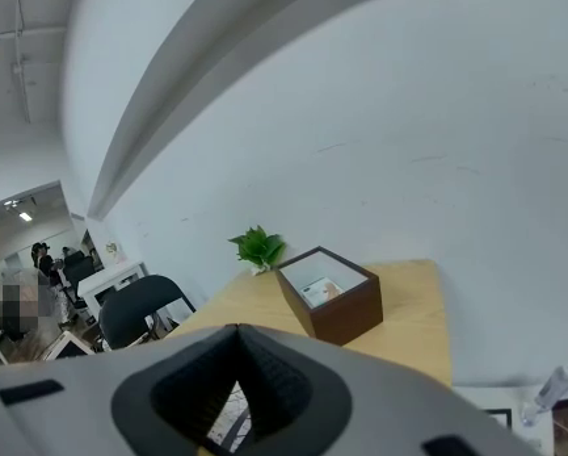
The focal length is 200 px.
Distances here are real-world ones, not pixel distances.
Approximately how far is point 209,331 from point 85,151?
1.975 meters

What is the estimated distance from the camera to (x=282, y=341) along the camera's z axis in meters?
0.087

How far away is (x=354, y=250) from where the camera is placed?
1.812 feet

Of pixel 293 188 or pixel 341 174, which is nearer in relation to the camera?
pixel 341 174

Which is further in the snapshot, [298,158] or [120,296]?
[120,296]

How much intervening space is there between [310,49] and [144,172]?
1.078 meters

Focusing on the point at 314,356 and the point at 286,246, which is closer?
the point at 314,356

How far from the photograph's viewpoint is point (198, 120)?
64.1 centimetres

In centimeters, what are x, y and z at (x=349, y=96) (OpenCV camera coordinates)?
(16.4, -30.0, 41.8)

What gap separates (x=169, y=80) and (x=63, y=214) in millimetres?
5621

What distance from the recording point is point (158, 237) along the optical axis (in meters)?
1.172

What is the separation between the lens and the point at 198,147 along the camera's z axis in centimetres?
69.3

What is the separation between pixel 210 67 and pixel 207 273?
93.4 centimetres

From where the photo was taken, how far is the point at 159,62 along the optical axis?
1.450 feet

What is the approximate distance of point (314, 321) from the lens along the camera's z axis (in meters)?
0.297

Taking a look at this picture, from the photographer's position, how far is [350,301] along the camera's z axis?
31.1cm

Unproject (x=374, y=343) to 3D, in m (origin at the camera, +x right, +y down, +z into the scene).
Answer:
(0.160, 0.191, 0.306)

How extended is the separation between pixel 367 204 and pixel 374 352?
1.089ft

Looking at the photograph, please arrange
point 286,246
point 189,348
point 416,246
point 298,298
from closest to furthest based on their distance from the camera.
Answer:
point 189,348 < point 298,298 < point 416,246 < point 286,246

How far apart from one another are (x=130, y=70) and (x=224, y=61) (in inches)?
14.81

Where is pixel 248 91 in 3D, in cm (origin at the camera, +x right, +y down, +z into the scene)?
(-8.9, -40.9, 51.7)

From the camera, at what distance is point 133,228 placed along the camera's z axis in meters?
1.401

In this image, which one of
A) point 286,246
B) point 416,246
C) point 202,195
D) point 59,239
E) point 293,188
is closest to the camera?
point 416,246
